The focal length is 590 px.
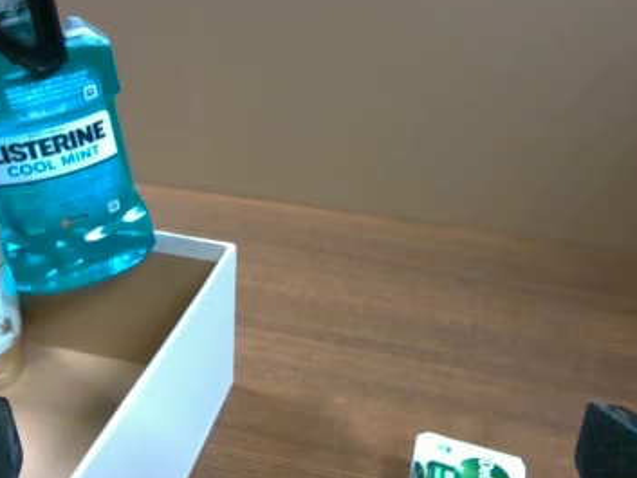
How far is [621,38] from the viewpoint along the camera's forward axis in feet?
1.705

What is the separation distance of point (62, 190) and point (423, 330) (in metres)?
0.287

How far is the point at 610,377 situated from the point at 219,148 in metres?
0.427

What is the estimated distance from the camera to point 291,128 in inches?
23.91

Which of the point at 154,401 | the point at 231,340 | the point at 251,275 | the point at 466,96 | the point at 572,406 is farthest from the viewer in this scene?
the point at 466,96

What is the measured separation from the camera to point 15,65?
0.771 ft

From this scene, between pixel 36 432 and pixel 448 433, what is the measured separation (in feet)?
0.785

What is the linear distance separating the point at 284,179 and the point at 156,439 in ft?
1.361

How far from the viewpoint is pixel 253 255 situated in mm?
536

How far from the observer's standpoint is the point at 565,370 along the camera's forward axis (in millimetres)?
425

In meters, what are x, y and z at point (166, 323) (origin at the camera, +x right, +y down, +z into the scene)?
(-0.095, 0.053, 0.367)

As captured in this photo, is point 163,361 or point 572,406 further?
point 572,406

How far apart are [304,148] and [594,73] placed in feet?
0.947

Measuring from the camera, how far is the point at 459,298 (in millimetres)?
498

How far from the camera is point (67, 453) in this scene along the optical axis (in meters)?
0.320

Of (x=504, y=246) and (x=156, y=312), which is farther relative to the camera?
(x=504, y=246)

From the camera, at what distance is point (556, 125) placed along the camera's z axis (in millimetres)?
565

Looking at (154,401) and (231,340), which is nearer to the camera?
(154,401)

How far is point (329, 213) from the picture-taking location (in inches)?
24.84

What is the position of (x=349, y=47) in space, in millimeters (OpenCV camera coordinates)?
(30, -185, 560)

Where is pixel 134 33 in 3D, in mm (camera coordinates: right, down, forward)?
(-187, -210, 585)

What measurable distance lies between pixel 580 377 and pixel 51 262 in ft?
1.160

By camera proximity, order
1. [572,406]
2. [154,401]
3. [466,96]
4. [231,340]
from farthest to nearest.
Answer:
[466,96], [572,406], [231,340], [154,401]
